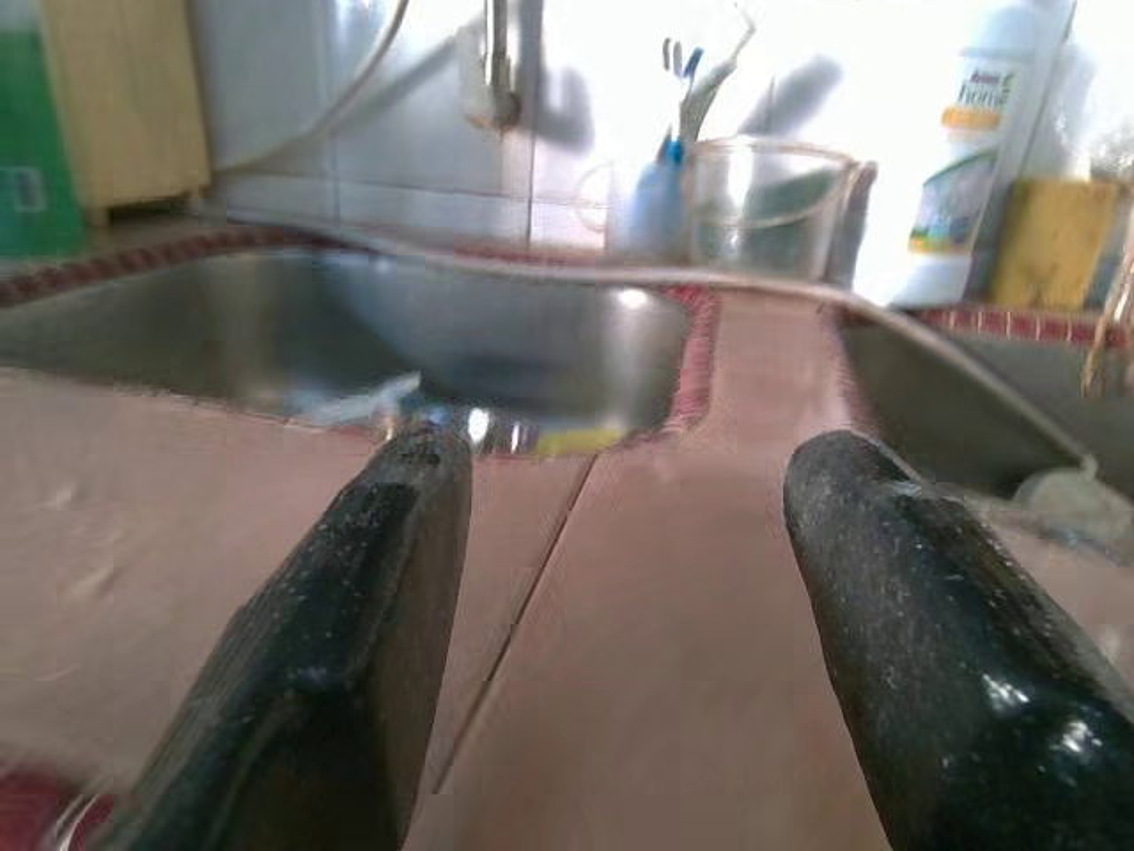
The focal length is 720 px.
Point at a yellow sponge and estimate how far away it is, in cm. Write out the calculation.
Location: (1051, 240)
Edge pixels: (1040, 306), (1069, 179)
Size in pixels = sqrt((1069 - 1040)**2 + (306 - 179)**2) = 130 px
Physical size ~ 8.9 cm
Distance = focal length * physical size / size in pixels = 720 * 8.9 / 130 = 49.3 cm
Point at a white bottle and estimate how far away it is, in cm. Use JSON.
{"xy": [973, 140], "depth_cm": 45.0}
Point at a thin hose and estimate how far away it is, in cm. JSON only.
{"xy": [709, 281], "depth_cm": 50.6}
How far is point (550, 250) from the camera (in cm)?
59.6
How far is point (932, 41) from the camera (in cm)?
43.7
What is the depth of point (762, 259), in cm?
48.5
